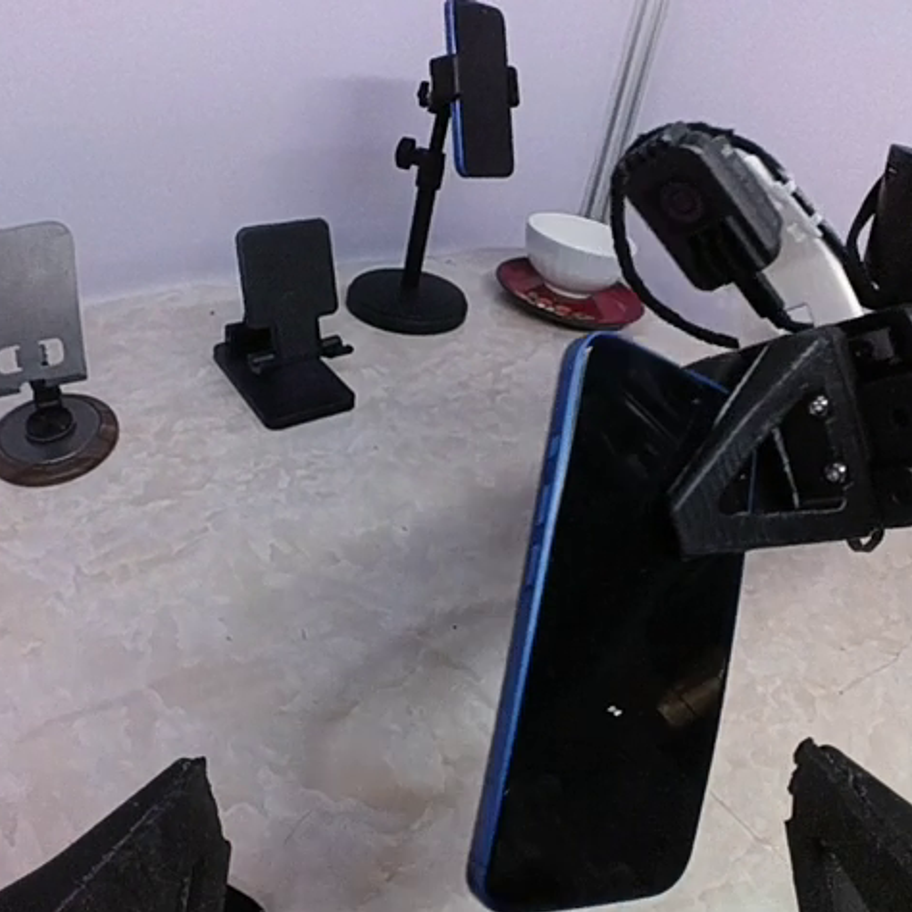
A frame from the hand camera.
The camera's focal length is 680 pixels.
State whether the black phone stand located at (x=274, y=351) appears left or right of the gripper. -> left
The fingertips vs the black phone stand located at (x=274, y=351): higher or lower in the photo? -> lower
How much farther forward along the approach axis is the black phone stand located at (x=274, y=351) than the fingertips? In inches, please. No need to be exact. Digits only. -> 14
